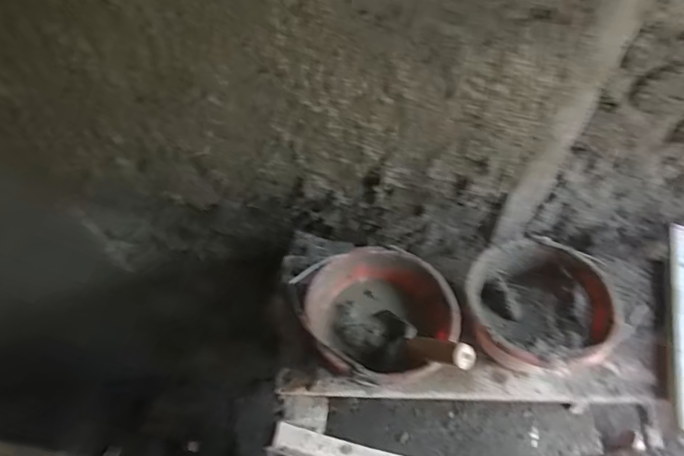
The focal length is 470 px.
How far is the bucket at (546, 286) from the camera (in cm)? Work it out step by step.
Edges: (469, 328), (634, 328)
True span ≈ 29.6 cm
Apparent span = 634 − 469 = 165 px
Depth = focal length × true span / apparent span = 470 × 29.6 / 165 = 84.3 cm
